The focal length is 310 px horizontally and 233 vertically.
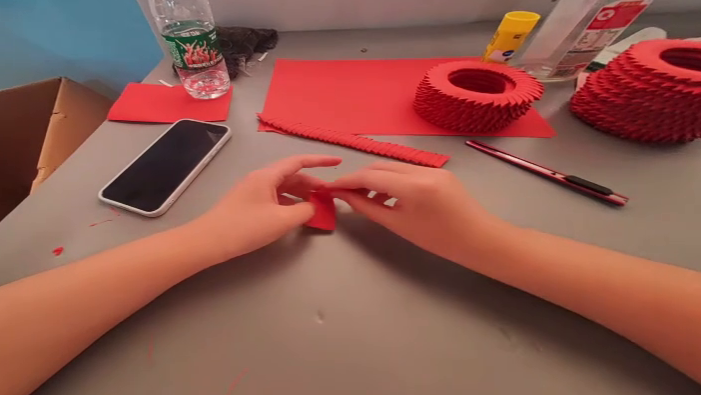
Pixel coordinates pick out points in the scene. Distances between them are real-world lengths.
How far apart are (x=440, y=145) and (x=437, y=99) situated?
6.4cm

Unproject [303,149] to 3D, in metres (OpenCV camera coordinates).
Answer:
(-0.049, -0.068, 0.335)

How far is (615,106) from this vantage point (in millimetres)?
369

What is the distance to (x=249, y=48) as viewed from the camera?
1.412 feet

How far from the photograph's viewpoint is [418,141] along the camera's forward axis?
36.0cm

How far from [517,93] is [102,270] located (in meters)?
0.396

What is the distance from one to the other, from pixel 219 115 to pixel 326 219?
0.727 feet

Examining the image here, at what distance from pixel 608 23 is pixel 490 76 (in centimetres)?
13.0

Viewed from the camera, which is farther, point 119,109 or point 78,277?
point 119,109

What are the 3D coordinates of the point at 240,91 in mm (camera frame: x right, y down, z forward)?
(-146, -191, 387)

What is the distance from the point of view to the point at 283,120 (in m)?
0.350

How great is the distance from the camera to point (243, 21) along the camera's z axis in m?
0.445

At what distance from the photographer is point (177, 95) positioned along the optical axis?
365 mm

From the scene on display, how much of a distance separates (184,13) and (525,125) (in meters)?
0.397

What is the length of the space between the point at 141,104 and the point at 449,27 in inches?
20.19

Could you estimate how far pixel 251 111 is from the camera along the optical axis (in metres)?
0.362

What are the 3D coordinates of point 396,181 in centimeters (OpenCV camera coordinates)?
(2.8, -1.4, 22.0)

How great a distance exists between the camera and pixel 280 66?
1.414 feet

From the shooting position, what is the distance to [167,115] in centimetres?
33.2
